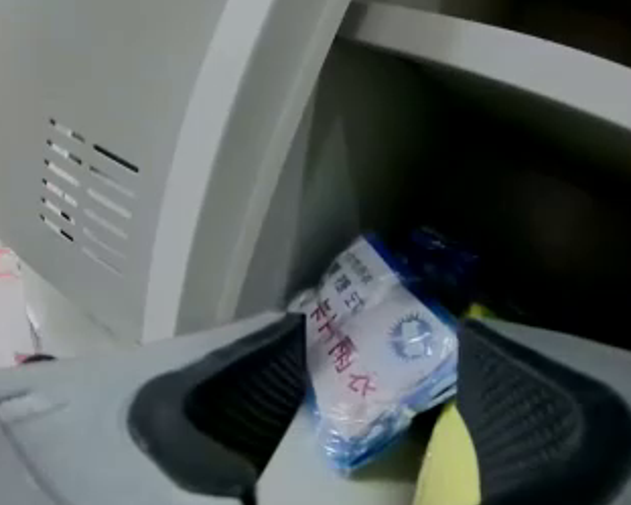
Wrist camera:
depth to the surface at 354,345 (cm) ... 17.3
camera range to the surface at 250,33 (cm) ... 8.7
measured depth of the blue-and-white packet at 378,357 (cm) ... 16.3
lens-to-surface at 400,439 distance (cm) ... 16.8
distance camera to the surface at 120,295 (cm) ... 16.9
